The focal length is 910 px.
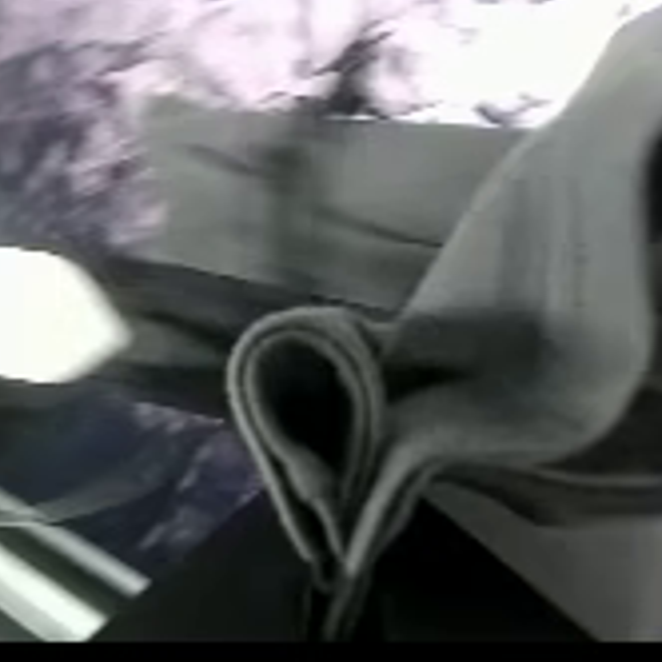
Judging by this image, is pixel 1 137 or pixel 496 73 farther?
pixel 1 137

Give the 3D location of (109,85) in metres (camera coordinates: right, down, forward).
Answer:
(-0.168, -0.187, 0.701)

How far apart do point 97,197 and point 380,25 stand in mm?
276

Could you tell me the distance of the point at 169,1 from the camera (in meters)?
0.663

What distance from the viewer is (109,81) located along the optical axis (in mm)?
701

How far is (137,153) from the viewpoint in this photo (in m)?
0.673

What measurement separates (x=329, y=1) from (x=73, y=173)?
0.268 meters

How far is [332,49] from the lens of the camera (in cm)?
55.7

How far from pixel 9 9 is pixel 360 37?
0.408m

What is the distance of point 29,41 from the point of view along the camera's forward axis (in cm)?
77.8

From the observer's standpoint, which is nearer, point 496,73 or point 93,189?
point 496,73

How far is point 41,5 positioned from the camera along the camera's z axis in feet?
2.530

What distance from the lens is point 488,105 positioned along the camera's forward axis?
482 millimetres

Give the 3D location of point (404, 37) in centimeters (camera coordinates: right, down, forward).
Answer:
(4.2, -16.5, 52.2)

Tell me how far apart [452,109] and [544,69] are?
0.055 metres

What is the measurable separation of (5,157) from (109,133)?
0.482ft

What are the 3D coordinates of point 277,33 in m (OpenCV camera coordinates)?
(-0.034, -0.189, 0.589)

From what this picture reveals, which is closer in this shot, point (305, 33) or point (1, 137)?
point (305, 33)

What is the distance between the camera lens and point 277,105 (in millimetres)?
582

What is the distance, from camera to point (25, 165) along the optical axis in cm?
76.9

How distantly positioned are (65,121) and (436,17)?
353mm
